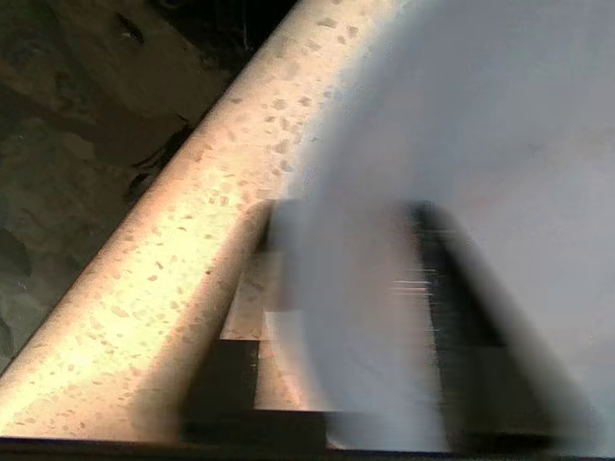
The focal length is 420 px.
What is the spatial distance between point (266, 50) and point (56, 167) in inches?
2.64

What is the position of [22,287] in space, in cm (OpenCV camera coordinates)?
(-8.8, 1.8, 12.6)

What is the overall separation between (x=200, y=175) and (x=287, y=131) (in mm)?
29

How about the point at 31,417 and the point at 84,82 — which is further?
the point at 31,417

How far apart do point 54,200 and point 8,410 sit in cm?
8.4

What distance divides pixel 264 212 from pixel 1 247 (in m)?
0.078

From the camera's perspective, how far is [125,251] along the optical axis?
12.7 centimetres

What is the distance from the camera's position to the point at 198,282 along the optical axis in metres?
0.135

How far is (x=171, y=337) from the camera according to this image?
0.143 meters

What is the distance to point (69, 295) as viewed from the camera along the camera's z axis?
0.428 feet

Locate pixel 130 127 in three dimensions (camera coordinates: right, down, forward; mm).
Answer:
(-49, -29, 115)

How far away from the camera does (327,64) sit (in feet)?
0.385

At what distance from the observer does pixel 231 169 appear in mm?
124

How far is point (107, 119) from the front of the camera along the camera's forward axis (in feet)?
0.373

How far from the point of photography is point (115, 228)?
0.124 m

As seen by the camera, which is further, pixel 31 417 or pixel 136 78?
pixel 31 417

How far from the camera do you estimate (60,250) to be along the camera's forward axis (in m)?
0.123

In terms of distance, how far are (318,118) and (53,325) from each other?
0.354 feet

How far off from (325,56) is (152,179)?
0.060 meters

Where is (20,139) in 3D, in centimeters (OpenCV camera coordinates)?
(-7.8, -2.5, 11.2)
